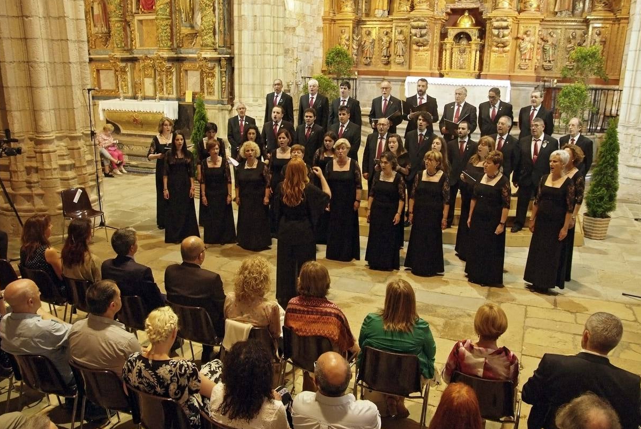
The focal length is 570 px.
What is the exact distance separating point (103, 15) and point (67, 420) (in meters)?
12.4

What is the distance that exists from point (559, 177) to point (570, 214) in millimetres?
387

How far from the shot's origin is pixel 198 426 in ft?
9.68

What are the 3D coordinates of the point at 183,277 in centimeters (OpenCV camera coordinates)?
(-97, 45, 403)

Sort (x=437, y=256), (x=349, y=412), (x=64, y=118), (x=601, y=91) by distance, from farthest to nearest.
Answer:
(x=601, y=91) → (x=64, y=118) → (x=437, y=256) → (x=349, y=412)

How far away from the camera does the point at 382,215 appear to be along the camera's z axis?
6403 millimetres

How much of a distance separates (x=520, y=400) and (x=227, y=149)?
10.9m

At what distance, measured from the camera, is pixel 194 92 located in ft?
42.5

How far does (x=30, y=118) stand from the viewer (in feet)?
24.2

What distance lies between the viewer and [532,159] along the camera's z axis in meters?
7.41

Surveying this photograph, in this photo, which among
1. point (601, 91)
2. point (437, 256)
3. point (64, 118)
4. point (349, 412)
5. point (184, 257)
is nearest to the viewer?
point (349, 412)

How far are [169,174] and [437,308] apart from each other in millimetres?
3788

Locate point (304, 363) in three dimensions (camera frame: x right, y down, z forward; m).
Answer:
(-0.10, 0.96, 3.65)

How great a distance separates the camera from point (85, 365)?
326cm

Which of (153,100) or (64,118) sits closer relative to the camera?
(64,118)

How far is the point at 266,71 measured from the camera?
1202cm

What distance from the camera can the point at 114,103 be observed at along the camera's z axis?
43.8 ft

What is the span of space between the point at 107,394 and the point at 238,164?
4.12m

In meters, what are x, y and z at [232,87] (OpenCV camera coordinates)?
(-1.93, -2.78, 12.56)

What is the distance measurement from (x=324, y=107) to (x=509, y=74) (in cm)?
669

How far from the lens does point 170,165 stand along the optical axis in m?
7.23

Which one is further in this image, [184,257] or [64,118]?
[64,118]

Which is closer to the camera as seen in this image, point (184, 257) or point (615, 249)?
point (184, 257)
